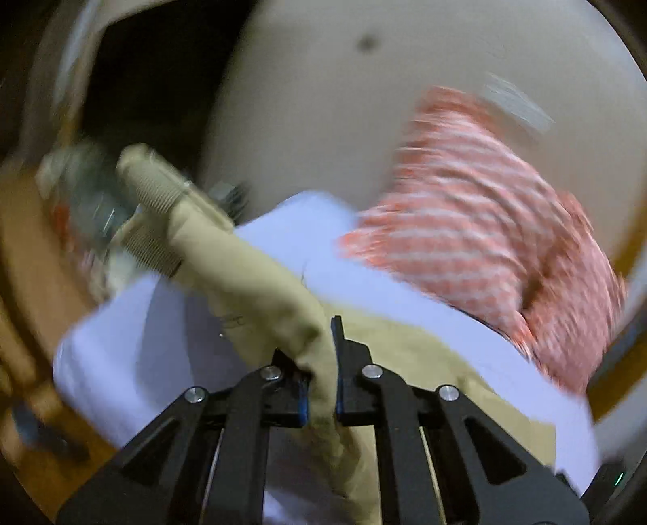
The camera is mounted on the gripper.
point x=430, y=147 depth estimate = 44.6 centimeters
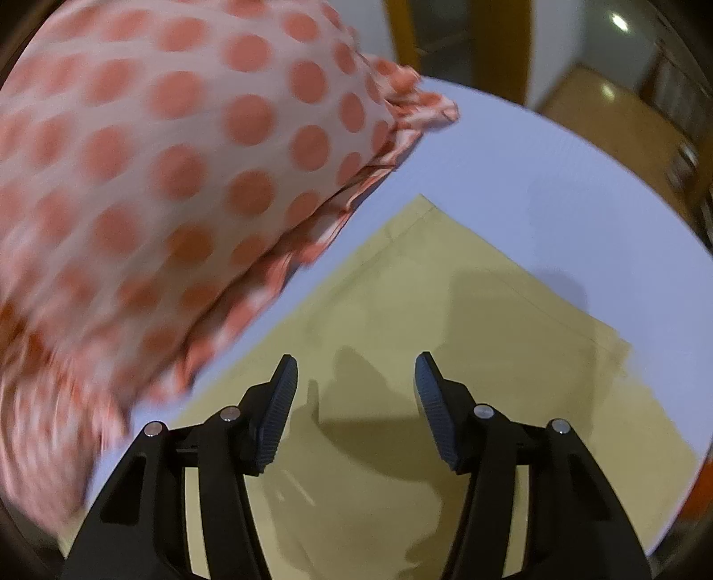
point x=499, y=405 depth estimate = 12.4 centimeters
